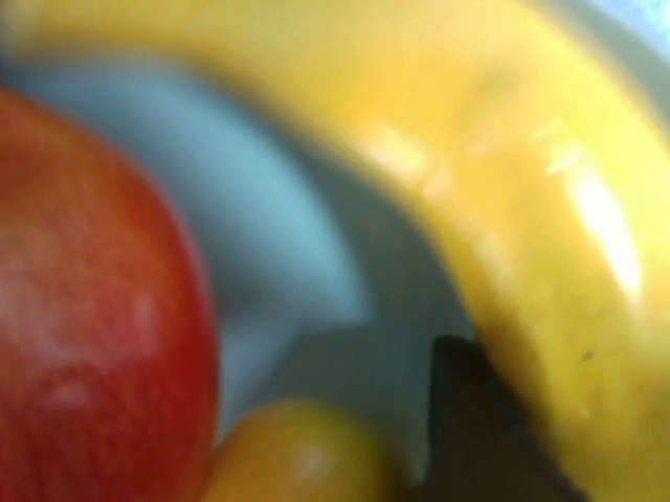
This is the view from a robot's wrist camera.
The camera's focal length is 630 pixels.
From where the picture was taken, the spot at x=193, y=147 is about 0.11 m away.
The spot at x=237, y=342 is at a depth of 0.12 m.
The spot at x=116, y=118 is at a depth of 0.11 m.
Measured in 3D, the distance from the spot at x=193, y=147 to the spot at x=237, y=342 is 0.04 m.
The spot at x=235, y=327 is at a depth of 0.12 m.
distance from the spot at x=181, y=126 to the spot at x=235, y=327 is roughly 0.04 m
